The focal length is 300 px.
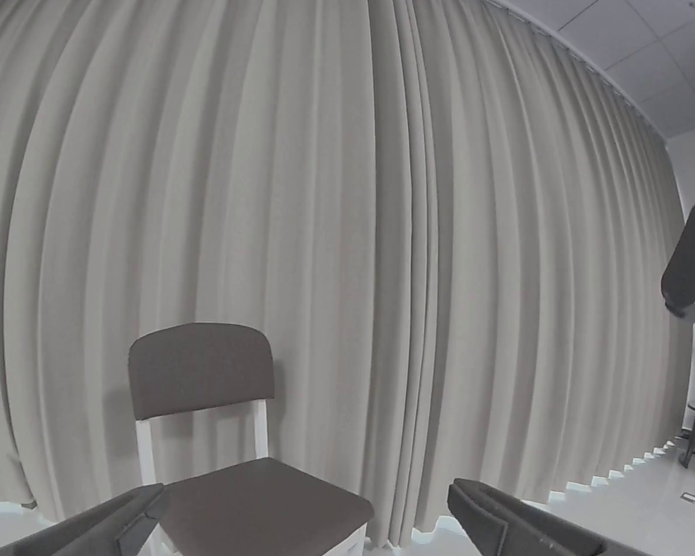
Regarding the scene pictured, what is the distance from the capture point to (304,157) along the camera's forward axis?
3.187 ft

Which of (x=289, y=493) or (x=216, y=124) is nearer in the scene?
(x=289, y=493)

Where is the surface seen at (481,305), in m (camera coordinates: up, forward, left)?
(-0.090, 1.125, -0.512)

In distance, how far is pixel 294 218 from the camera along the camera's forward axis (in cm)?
94.6

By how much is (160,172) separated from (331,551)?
1.142 metres

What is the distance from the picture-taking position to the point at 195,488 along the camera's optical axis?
49.0 centimetres

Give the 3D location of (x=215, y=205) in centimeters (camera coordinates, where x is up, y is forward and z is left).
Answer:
(24.1, 89.3, 40.3)

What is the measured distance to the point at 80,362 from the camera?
706mm

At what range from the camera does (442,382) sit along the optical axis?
3.406ft

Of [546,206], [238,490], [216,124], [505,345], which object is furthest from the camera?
[546,206]

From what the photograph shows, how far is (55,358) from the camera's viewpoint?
63.4 cm

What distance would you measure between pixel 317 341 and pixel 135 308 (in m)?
0.591

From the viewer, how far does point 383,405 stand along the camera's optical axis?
94.6cm

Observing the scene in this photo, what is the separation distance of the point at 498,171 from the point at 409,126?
42.8 cm

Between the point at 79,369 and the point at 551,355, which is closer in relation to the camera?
the point at 79,369

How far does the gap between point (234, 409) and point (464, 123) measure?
1.393 metres

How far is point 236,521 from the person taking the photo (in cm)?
40.6

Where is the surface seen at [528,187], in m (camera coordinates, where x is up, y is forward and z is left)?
(0.421, 1.265, -0.805)

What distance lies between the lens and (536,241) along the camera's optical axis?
1213mm

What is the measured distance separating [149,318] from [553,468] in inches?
70.11

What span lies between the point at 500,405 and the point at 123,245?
1444mm

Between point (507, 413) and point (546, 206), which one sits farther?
point (546, 206)

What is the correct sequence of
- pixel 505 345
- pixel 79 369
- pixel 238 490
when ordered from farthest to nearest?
pixel 505 345
pixel 79 369
pixel 238 490
